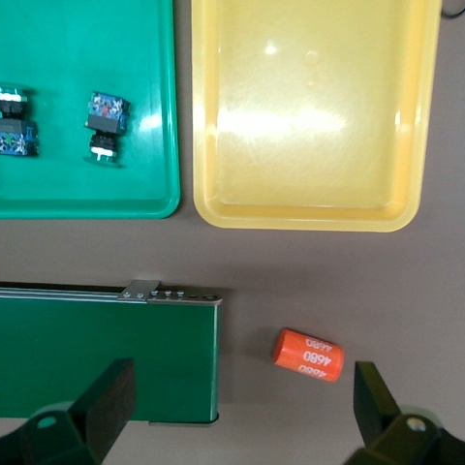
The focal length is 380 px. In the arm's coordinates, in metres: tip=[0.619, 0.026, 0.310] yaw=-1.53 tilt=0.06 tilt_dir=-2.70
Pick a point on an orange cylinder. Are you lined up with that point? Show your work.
Orange cylinder: pixel (310, 356)
Where the gripper would land: (255, 239)
Error right in the picture ≈ 0.066 m
Error up in the picture ≈ -0.144 m
Picture right, in the arm's axes = (cos(yaw), sin(yaw)) = (cos(-1.53), sin(-1.53)) = (0.041, -0.999)
Picture up, in the arm's axes = (-sin(yaw), cos(yaw)) = (0.999, 0.041)
Move = error right * picture right + error up * picture up = 0.066 * (0.041, -0.999) + (-0.144) * (0.999, 0.041) = (-0.141, -0.072) m
Target = tip + move = (0.619, 0.026) + (-0.141, -0.072) = (0.478, -0.046) m
Distance to move = sqrt((-0.141)^2 + (-0.072)^2) = 0.158 m
Lined up (within 0.02 m)? 0.158 >= 0.02, so no
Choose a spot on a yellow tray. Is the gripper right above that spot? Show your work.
Yellow tray: pixel (312, 89)
Where the gripper would land: (255, 239)
Error right in the picture ≈ 0.070 m
Error up in the picture ≈ 0.179 m
Picture right, in the arm's axes = (cos(yaw), sin(yaw)) = (cos(-1.53), sin(-1.53)) = (0.041, -0.999)
Picture up, in the arm's axes = (-sin(yaw), cos(yaw)) = (0.999, 0.041)
Move = error right * picture right + error up * picture up = 0.070 * (0.041, -0.999) + 0.179 * (0.999, 0.041) = (0.182, -0.063) m
Target = tip + move = (0.619, 0.026) + (0.182, -0.063) = (0.801, -0.037) m
Distance to move = sqrt(0.182^2 + (-0.063)^2) = 0.193 m
Lined up (within 0.02 m)? 0.193 >= 0.02, so no
